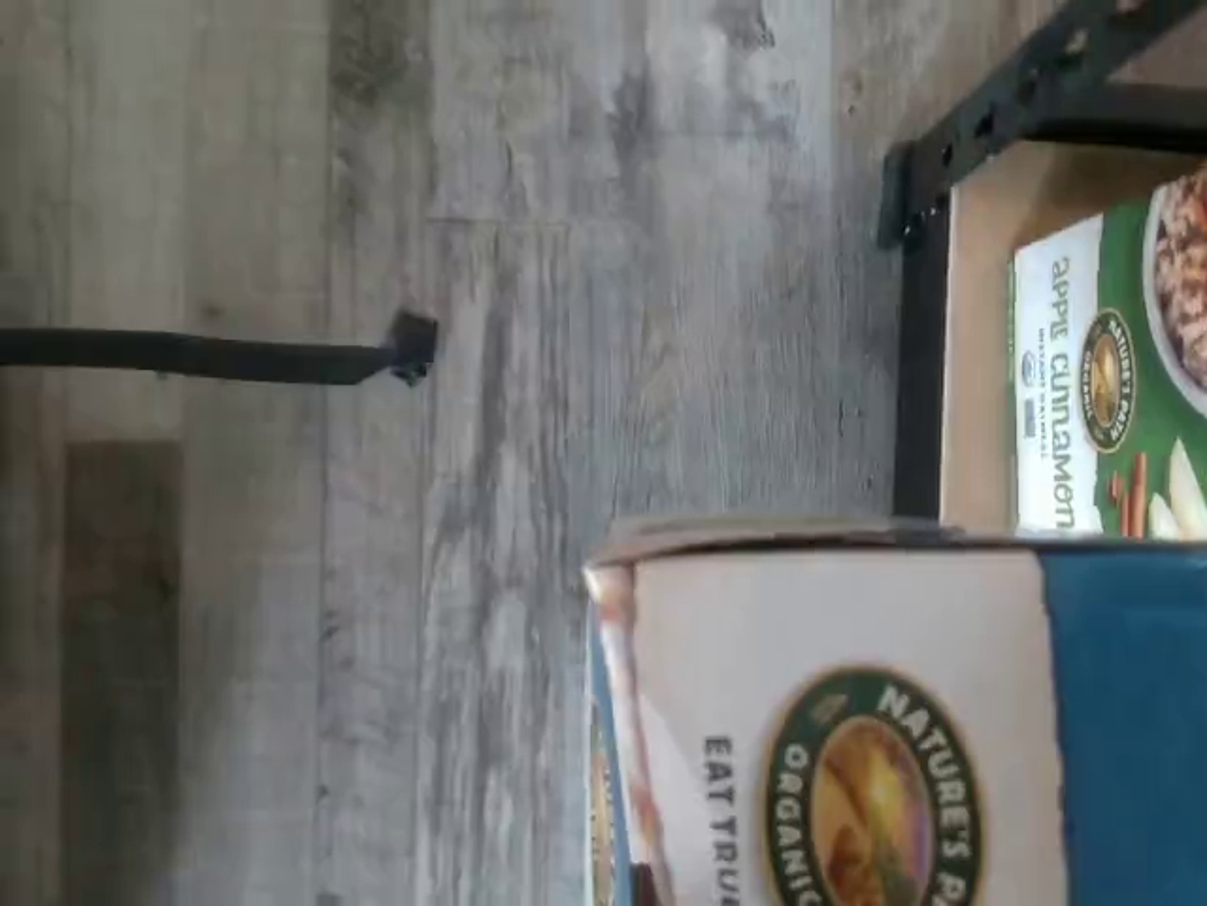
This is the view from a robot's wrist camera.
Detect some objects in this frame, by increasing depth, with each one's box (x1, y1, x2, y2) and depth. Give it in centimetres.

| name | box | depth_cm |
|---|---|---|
| black metal shelf rack | [879, 0, 1207, 519] | 38.1 |
| green oatmeal box | [1009, 168, 1207, 540] | 40.1 |

